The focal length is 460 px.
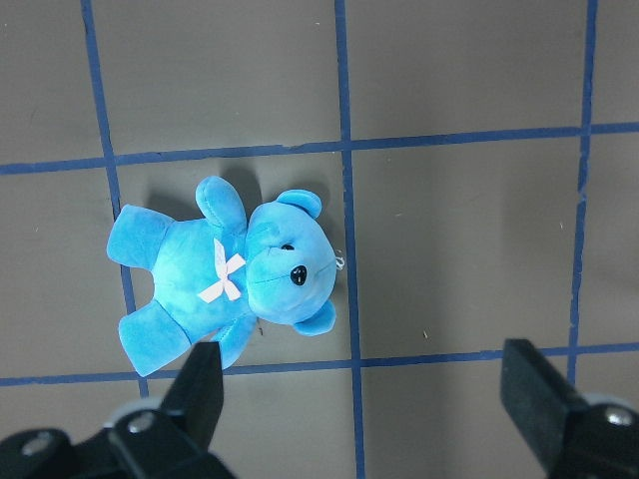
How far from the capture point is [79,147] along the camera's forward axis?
0.463 meters

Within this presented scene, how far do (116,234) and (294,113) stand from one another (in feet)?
0.666

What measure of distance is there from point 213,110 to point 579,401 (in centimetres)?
42.1

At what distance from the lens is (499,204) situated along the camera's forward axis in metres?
0.473

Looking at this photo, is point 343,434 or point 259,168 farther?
point 343,434

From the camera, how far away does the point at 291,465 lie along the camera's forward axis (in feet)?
1.678

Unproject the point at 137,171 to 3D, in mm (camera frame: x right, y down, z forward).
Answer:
(-186, -71, 466)

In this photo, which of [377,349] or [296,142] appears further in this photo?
[377,349]

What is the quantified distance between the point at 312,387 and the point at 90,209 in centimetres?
29.6

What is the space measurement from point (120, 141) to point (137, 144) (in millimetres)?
17

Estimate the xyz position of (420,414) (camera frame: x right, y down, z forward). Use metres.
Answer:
(0.107, 0.188, 0.503)

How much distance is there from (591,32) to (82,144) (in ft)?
1.685

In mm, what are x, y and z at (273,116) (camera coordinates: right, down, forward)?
(-49, -124, 459)

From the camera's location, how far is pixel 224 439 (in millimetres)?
507

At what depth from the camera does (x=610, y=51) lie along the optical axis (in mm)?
453

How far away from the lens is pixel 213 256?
422 millimetres

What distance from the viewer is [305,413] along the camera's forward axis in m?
0.503

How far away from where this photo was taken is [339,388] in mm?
499

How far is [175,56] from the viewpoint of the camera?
45.0 cm

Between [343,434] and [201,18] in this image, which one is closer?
[201,18]

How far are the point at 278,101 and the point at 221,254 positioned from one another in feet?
0.532
